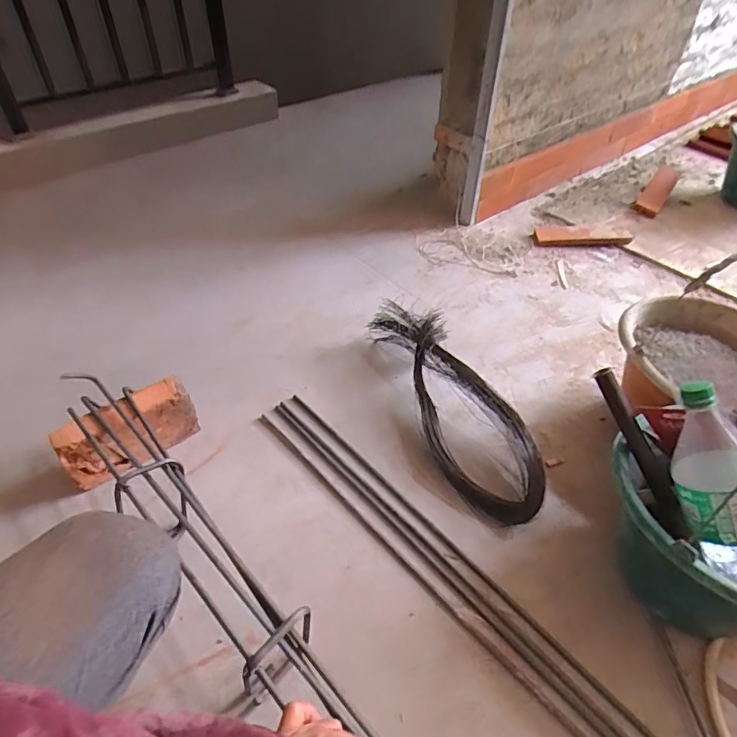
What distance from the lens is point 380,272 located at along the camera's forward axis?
1.196 metres

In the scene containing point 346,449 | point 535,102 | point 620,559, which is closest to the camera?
point 620,559

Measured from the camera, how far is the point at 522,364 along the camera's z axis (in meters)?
0.978

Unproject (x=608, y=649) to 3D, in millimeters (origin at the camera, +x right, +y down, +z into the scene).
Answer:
(287, 336, 608)

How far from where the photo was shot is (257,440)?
31.98 inches

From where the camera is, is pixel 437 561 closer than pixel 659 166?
Yes

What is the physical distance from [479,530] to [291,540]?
0.264 metres

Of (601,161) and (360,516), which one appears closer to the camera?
(360,516)

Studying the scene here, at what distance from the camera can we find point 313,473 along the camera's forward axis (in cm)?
78.1

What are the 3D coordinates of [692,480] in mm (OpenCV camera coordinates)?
(364, 125, 570)

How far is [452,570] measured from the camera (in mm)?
675

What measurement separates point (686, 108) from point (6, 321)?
2.249 metres

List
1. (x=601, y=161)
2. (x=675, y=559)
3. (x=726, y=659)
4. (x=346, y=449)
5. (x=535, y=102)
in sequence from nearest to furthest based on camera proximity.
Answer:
1. (x=675, y=559)
2. (x=726, y=659)
3. (x=346, y=449)
4. (x=535, y=102)
5. (x=601, y=161)

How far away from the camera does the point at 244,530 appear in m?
0.704

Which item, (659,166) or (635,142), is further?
(635,142)

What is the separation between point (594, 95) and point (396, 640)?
1.573 meters

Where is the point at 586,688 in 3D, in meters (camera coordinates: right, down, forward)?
(0.250, 0.366, 0.581)

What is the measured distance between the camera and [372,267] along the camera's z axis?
1188 mm

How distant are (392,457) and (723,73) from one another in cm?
223.7

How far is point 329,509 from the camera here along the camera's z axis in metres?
0.739

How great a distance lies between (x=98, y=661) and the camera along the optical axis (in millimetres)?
357

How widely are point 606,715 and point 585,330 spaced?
2.279 feet

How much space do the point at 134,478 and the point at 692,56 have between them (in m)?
2.199
